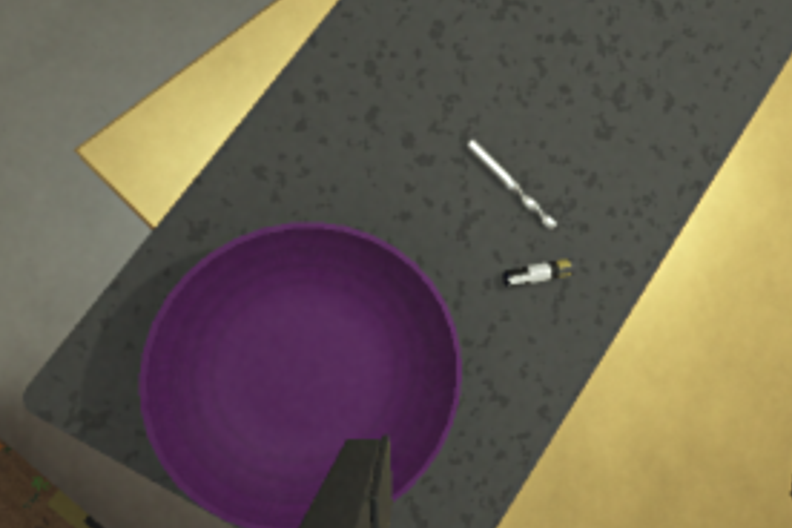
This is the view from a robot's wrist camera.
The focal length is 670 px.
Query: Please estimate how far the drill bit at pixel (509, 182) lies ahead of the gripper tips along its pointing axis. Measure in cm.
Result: 28.6 cm.
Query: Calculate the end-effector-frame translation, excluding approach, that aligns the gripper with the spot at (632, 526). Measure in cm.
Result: Right 8.3 cm and down 21.1 cm.
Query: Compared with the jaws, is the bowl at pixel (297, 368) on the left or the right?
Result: Left.
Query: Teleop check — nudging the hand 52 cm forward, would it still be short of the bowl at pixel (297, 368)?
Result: Nope.
